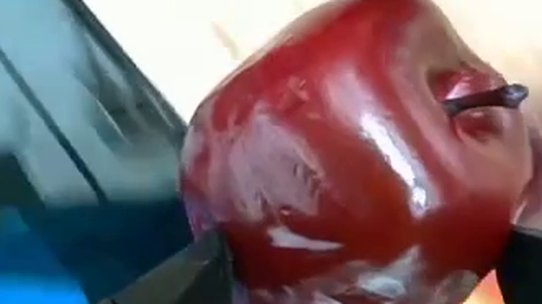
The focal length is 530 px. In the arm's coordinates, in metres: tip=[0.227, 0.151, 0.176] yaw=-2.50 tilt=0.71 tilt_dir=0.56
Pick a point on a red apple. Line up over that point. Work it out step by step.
Red apple: at (354, 167)
Where the gripper would land: (366, 250)
Error right in the image ≈ 0.001 m
Error up in the image ≈ 0.020 m
Image right, in the arm's axes = (cos(yaw), sin(yaw)) = (cos(-2.50), sin(-2.50)) = (-0.801, -0.598)
Image up, in the arm's axes = (-sin(yaw), cos(yaw)) = (0.598, -0.801)
Move = error right × image right + error up × image up = 0.001 × (-0.801, -0.598) + 0.020 × (0.598, -0.801) = (0.011, -0.017) m
Goal = tip + move = (0.227, 0.151) + (0.011, -0.017) = (0.238, 0.134) m
Length of the move = √(0.011² + (-0.017)²) = 0.02025 m
Lined up before the move (within 0.02 m)? 0.02025 ≥ 0.02, so no
